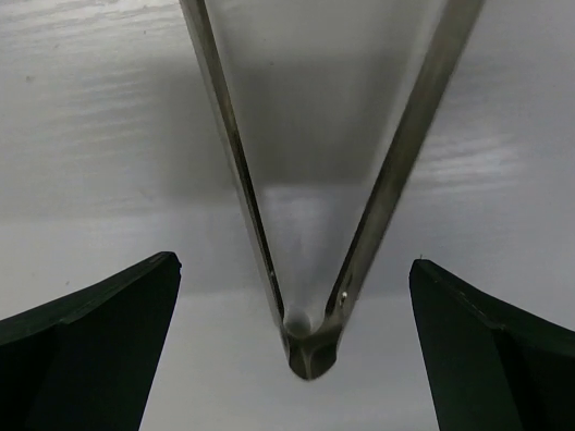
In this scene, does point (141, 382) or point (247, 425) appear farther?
point (247, 425)

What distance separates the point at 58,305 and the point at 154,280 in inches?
1.36

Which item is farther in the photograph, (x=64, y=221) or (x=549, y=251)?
(x=549, y=251)

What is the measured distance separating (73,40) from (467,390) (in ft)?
0.495

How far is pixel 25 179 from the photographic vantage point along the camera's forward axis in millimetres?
160

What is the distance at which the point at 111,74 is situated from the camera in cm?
14.4

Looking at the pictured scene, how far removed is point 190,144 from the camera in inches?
6.17

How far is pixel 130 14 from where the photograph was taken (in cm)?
13.5

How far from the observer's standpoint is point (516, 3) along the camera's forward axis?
138mm

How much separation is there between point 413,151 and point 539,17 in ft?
0.201

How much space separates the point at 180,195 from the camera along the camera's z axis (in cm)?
16.6

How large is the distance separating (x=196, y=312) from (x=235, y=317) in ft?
0.058

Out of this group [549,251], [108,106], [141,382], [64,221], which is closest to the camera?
[141,382]

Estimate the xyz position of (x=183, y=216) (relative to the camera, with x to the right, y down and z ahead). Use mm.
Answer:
(-41, 0, 171)

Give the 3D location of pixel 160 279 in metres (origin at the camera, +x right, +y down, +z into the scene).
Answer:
(-0.040, 0.020, 0.138)

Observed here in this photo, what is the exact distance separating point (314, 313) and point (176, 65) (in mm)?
121

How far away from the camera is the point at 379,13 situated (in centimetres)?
13.8

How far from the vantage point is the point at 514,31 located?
5.61 inches

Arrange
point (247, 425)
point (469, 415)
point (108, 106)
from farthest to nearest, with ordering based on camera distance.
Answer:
point (247, 425)
point (108, 106)
point (469, 415)

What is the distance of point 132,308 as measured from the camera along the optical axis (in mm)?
117

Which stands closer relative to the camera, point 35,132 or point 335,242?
point 35,132

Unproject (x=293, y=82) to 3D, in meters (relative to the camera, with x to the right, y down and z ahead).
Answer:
(0.002, -0.046, 0.148)

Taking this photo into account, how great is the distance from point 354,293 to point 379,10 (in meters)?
0.117
